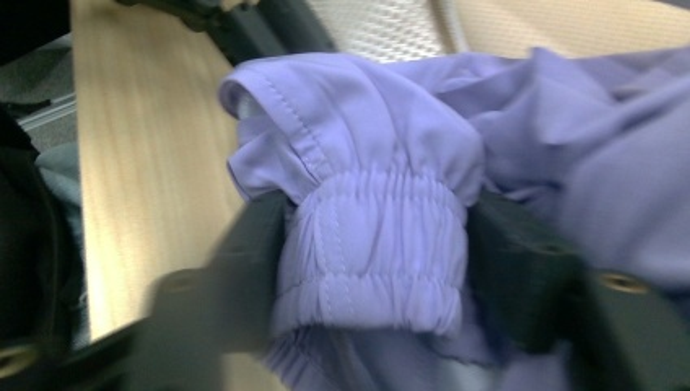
Input: What distance separates the purple garment at (555, 163) from the spot at (365, 362), in inches? A rough figure will do.
Output: 3
Input: From the viewpoint of this shot, is the purple garment at (555, 163) under 1.7 inches away? Write 1 for yes and 0 for no.
Output: 0
Input: What is the depth value of the spot at (521, 215), in inches? A rough figure will do.
Output: 3
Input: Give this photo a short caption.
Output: Gripper at purple elasticated fabric
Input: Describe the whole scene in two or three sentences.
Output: A bunched-up piece of light purple fabric with a gathered, elasticated band lies on a light wooden surface, with dark gripper fingers on either side of the band. Behind it are a black object and a pale, textured material. The gripper parts in the foreground are blurry.
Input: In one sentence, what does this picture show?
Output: It shows a close-up of dark gripper fingers around the gathered band of a light purple cloth on a wooden surface.
Input: How far are the spot at (25, 33) and the spot at (184, 149) from each other, in inches? A rough figure will do.
Output: 43
